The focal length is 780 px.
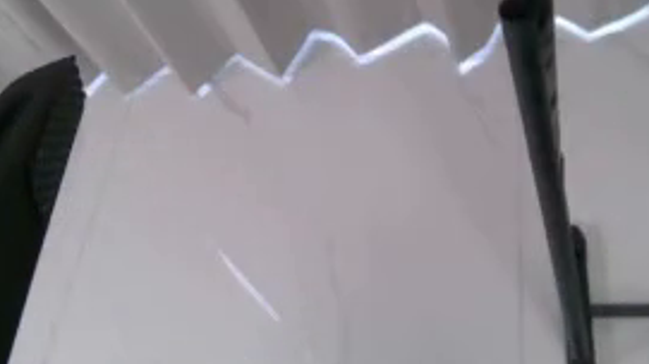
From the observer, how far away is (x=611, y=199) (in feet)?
4.016

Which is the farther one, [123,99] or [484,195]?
[123,99]

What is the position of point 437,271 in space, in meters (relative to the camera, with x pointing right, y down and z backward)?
(0.179, 0.140, -1.254)

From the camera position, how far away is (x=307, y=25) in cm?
151.6

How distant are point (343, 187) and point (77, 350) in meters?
0.544

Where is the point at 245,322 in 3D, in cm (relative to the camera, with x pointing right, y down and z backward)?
(-13.0, 22.9, -131.7)

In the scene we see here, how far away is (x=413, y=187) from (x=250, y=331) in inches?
14.23

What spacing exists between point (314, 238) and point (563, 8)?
600 millimetres

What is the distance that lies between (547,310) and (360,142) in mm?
446

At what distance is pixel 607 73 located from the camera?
4.381 feet

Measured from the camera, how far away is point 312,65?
5.006 ft

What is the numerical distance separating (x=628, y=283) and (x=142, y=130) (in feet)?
3.146

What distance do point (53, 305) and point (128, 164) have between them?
11.94 inches

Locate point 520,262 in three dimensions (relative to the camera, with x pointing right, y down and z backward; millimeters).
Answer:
(303, 121, -1219)

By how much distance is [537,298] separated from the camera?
46.58 inches

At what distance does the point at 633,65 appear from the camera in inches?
52.22

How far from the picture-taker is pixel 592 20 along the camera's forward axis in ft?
4.496

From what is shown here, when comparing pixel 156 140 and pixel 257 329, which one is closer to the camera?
pixel 257 329

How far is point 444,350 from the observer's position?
1191 mm

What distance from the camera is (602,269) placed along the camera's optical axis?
46.33 inches
